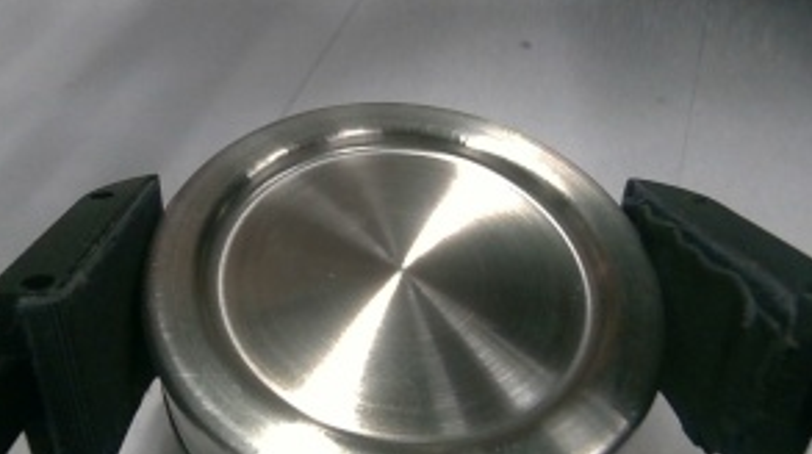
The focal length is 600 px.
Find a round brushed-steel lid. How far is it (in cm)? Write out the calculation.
Position in the image: (406, 319)
Edges: (151, 312), (658, 312)
Apparent size = 658 - 151 = 507 px
Physical size ~ 7.0 cm
Depth = focal length * physical size / apparent size = 600 * 7.0 / 507 = 8.3 cm
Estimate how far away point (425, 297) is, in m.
0.085
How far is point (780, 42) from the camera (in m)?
0.164
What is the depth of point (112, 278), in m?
0.081
